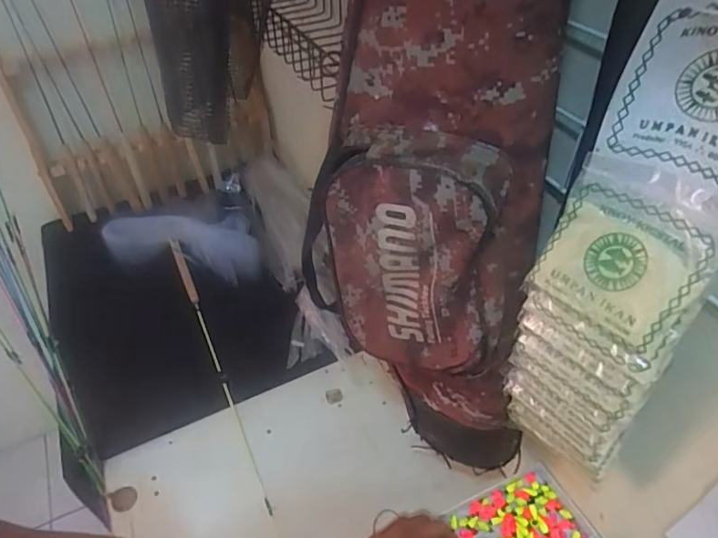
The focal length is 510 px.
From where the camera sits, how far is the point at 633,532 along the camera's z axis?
51.5cm

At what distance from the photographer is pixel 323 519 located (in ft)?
2.174

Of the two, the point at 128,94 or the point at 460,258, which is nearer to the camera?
the point at 460,258

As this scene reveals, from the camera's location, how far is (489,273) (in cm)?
40.0

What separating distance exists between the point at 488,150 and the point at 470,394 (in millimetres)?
254

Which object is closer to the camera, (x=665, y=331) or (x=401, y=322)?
(x=665, y=331)

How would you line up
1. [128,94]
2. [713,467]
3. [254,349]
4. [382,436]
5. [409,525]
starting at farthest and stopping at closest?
[128,94] → [254,349] → [382,436] → [409,525] → [713,467]

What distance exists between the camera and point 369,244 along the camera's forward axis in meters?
0.425

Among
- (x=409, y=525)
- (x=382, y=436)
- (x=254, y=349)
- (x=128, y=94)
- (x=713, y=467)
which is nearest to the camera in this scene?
(x=713, y=467)

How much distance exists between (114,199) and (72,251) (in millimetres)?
153

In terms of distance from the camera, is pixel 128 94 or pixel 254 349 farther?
pixel 128 94

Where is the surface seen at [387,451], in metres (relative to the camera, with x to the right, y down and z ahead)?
(0.039, 0.256, 0.717)

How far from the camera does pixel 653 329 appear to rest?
0.332 m

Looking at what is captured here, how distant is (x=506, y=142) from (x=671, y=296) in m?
0.138

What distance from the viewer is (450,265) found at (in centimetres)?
40.2

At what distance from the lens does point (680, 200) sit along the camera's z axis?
0.321 metres

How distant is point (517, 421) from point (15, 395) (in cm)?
132.4

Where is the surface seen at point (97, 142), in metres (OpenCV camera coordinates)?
(-0.533, -0.257, 1.001)

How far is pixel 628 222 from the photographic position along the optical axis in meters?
0.343

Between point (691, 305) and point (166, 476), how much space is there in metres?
0.655

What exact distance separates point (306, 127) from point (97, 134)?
45.6 centimetres

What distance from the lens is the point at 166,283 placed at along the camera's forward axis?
1126 mm

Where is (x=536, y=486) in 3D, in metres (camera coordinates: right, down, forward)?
(0.202, 0.249, 0.599)
